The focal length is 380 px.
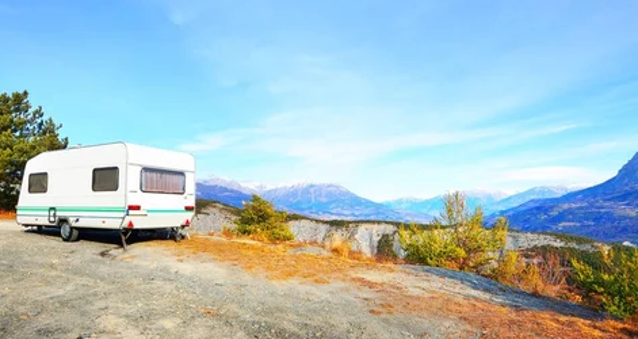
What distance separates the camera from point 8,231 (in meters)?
17.5

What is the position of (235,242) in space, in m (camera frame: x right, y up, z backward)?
(-4.05, -3.51, -18.21)

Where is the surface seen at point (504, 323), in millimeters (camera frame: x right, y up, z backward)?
(3689, -3070, -7603)

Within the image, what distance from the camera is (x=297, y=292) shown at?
9.22 m

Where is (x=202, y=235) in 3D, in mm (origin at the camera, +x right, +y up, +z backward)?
(-6298, -3565, -20392)

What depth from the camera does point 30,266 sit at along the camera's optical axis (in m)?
10.1

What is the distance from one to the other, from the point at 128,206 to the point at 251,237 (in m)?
9.39

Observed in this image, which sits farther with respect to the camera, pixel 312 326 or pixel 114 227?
pixel 114 227

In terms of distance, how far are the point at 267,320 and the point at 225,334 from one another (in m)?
1.02

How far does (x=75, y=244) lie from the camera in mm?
14581

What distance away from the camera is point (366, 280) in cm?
1127

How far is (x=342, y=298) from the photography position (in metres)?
8.83

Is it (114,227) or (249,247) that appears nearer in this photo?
(114,227)

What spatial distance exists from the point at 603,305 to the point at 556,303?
11.2ft

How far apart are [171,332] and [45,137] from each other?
29936 mm

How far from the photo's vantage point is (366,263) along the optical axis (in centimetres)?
1444

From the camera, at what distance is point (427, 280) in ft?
40.4

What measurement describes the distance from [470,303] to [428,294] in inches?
40.6

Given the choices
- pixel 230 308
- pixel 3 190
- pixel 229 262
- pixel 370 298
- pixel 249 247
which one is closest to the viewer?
pixel 230 308

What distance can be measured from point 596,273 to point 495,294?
9009 mm

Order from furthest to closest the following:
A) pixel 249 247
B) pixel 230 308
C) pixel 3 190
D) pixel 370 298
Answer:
pixel 3 190 → pixel 249 247 → pixel 370 298 → pixel 230 308

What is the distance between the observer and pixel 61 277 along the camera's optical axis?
9.11 m

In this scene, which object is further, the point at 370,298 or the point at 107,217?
the point at 107,217
